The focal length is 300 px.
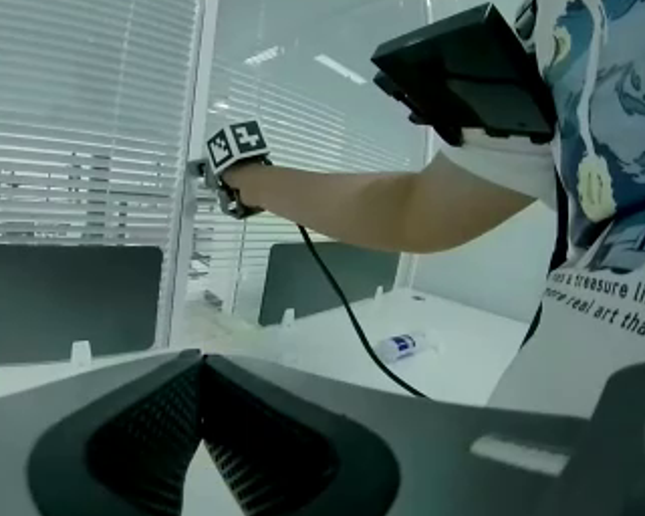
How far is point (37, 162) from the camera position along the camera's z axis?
0.341 m

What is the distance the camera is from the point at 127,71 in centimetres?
42.4

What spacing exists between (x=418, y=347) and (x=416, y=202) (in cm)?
59.7

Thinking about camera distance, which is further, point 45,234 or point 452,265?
point 452,265

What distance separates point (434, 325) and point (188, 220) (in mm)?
912

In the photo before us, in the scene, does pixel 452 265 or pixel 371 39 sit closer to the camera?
pixel 371 39

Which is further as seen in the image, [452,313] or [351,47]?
[452,313]

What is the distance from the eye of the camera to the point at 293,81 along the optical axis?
75.4 centimetres

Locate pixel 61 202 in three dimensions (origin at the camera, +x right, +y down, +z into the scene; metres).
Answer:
(-0.449, -0.086, 0.393)

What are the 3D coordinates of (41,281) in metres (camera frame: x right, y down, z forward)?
(-0.458, 0.061, 0.368)

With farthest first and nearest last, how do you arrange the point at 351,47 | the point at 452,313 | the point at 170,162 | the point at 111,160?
the point at 452,313
the point at 351,47
the point at 170,162
the point at 111,160

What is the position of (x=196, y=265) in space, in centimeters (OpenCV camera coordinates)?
(-27.4, 2.2, 64.0)

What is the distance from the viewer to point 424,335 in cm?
88.8

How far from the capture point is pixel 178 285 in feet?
1.990

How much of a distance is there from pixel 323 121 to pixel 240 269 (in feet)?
1.652

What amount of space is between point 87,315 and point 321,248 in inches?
26.05

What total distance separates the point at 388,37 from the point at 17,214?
53.83 inches

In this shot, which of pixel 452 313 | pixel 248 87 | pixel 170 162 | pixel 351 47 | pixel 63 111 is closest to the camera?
pixel 63 111

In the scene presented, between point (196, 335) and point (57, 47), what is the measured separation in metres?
0.697

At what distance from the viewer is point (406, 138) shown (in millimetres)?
1309

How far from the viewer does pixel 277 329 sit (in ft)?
2.772

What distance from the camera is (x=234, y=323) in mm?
772

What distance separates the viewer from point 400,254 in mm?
1396
